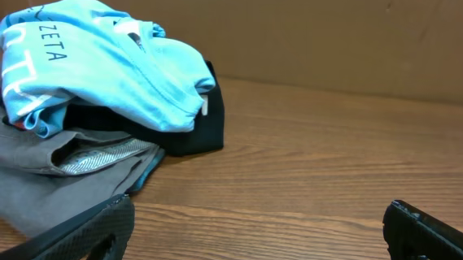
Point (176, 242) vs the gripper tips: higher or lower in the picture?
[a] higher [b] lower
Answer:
b
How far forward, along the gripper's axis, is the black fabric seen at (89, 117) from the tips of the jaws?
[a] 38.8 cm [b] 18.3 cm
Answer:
b
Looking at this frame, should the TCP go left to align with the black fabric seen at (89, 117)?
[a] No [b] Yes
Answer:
b
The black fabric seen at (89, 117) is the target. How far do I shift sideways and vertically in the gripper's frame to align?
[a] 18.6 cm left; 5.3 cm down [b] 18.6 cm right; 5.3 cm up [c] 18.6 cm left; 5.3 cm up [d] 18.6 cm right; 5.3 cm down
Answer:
a
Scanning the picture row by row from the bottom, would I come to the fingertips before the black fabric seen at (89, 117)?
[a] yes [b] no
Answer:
a
